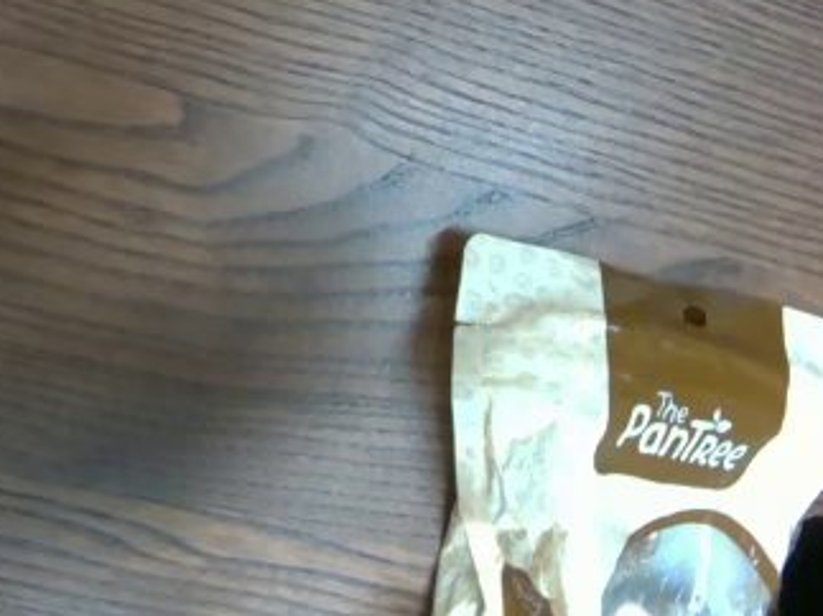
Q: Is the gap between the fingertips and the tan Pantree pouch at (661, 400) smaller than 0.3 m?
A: yep
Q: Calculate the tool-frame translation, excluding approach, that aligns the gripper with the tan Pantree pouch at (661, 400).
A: right 0.082 m, then down 0.066 m
